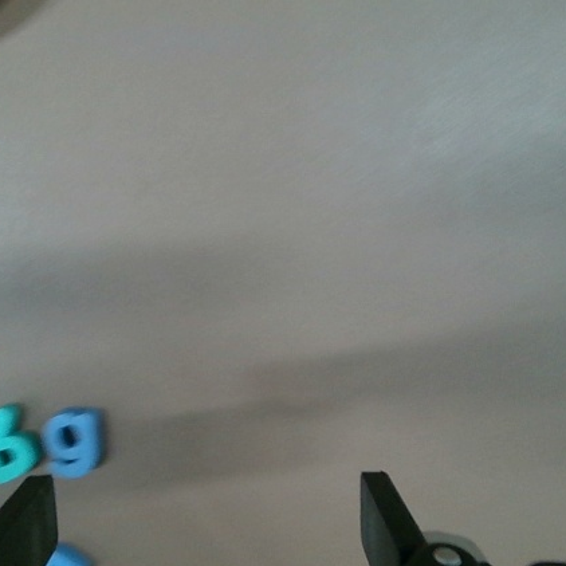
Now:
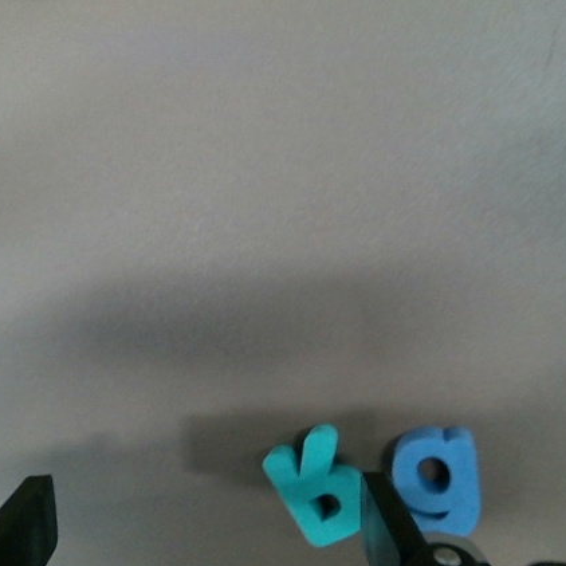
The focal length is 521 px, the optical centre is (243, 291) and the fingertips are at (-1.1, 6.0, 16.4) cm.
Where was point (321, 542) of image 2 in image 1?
out of view
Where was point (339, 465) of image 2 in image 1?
[19, 430]
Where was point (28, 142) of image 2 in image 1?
out of view
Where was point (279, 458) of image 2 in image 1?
out of view
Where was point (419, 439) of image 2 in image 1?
[62, 414]
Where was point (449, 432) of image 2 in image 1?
[81, 410]
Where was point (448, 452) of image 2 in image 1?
[78, 422]
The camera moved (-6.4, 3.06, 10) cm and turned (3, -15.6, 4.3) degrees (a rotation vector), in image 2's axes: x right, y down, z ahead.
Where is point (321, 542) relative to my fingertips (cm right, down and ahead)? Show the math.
In image 1: out of view, so can't triangulate
Depth by eye ≈ 16.6 cm
Right of the camera = (x − centre x) × depth ÷ focal length = (321 − 243) × 16.6 ÷ 521 = 2.5 cm
Down from the camera = (y − centre y) × depth ÷ focal length = (542 − 291) × 16.6 ÷ 521 = 8.0 cm
Offset = (right, down, depth) − fingertips = (2.5, 8.0, 16.6) − (-1.1, 6.0, 16.4) = (3.6, 2.0, 0.2) cm
Between the fingers? no
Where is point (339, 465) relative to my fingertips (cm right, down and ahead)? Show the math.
In image 1: (19, 430)
Lens distortion: small
Corrected for the turn = (19, 430) rotated by (-3, 15.6, -4.3) degrees = (182, 459)
Shift in x = 182 − 339 = -157 px
Pixels from centre = 182 − 243 = -61 px
Depth = (focal length × move right − pixels from centre × move ahead) ÷ shift = (521 × (-6.4) − (-61) × 10) ÷ (-157) = (-3334.4 − (-610)) ÷ (-157) = -2724.4 ÷ (-157) = 17.4 cm
Right of the camera = (x − centre x) × depth ÷ focal length = (339 − 243) × 17.4 ÷ 521 = 3.2 cm
Down from the camera = (y − centre y) × depth ÷ focal length = (465 − 291) × 17.4 ÷ 521 = 5.8 cm
Offset = (right, down, depth) − fingertips = (3.2, 5.8, 17.4) − (-1.1, 6.0, 16.4) = (4.3, -0.2, 1.0) cm
Between the fingers? maybe
